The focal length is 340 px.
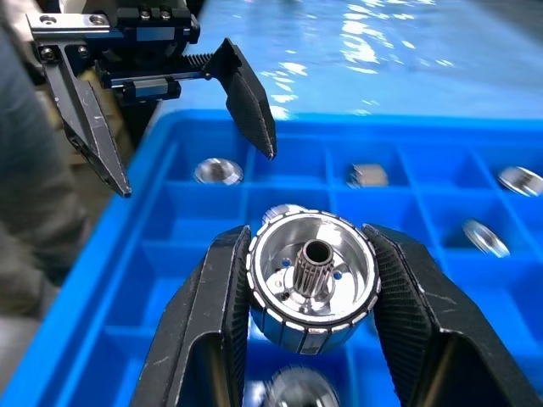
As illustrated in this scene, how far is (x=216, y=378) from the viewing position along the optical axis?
2.47 inches

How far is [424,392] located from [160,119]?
22.3 centimetres

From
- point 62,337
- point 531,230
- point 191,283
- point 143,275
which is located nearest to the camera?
point 191,283

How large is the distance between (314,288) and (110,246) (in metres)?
0.114

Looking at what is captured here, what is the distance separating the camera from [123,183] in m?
0.126

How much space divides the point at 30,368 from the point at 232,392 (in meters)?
0.094

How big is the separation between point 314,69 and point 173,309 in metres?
0.416

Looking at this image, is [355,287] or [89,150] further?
[89,150]

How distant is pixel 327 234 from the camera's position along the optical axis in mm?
93

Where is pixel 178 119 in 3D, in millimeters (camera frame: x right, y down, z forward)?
(-61, -60, 232)

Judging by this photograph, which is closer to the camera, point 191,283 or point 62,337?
point 191,283

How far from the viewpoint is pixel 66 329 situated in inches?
4.97

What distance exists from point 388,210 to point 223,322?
175 millimetres

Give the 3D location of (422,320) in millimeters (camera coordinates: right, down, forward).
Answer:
(29, 22, 63)

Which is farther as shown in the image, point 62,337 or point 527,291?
point 527,291

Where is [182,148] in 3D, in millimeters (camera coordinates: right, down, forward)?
(-60, -41, 240)

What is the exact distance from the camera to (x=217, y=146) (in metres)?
0.240

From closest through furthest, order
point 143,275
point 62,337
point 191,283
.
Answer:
point 191,283, point 62,337, point 143,275

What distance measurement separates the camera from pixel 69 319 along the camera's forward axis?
5.07 inches

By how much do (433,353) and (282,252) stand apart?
0.044 m

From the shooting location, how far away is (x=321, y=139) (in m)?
0.233

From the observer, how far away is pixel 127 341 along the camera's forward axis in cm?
14.3

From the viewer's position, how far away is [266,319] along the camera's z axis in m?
0.079
